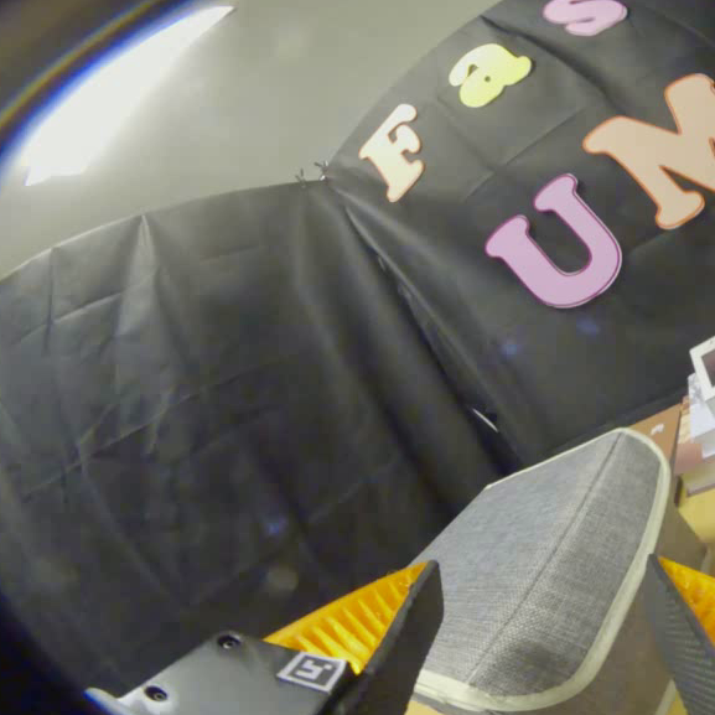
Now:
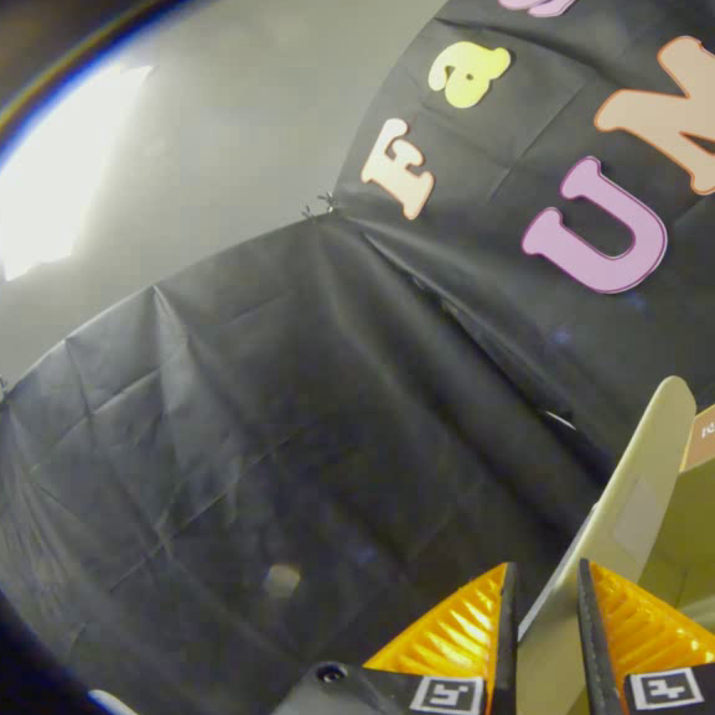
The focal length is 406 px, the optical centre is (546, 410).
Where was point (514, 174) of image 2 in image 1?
[496, 178]
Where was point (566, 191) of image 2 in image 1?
[539, 203]
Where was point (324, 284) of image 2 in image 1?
[294, 246]
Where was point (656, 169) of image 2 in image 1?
[627, 196]
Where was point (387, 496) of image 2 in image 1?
[300, 459]
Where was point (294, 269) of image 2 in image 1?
[272, 225]
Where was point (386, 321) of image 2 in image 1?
[341, 293]
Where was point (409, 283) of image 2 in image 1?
[373, 260]
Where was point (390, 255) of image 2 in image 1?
[363, 232]
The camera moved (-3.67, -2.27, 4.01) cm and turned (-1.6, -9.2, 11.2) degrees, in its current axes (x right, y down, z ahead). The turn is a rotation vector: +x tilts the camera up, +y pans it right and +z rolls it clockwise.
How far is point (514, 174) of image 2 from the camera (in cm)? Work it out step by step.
In image 1: (496, 178)
Lens distortion: too large to triangulate
Depth by eye ≈ 88.0 cm
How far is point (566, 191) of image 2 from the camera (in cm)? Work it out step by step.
In image 1: (539, 203)
Lens distortion: too large to triangulate
Depth by eye ≈ 85.8 cm
